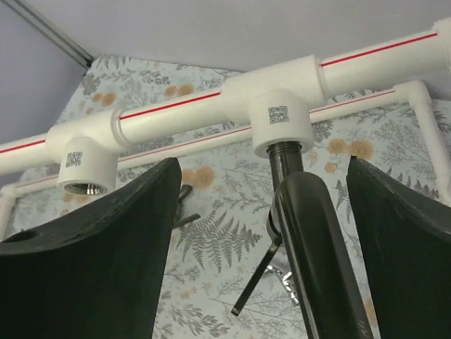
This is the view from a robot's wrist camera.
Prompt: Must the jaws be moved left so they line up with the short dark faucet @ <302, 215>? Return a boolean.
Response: False

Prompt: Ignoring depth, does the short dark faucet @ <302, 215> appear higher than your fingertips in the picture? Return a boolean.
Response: False

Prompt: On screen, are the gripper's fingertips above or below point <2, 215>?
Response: Above

